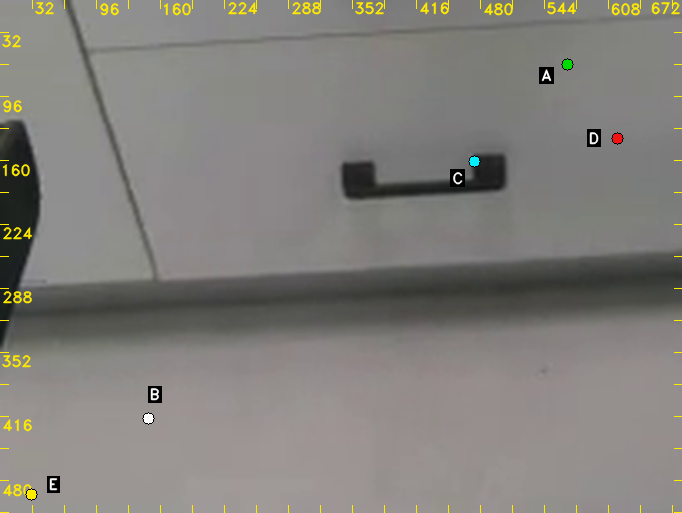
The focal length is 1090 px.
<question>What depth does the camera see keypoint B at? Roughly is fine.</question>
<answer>around 809 mm</answer>
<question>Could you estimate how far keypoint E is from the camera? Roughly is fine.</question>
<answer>around 776 mm</answer>
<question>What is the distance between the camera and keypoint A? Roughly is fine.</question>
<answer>around 617 mm</answer>
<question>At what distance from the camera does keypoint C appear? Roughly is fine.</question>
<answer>around 673 mm</answer>
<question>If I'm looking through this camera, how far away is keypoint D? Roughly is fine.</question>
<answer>around 669 mm</answer>
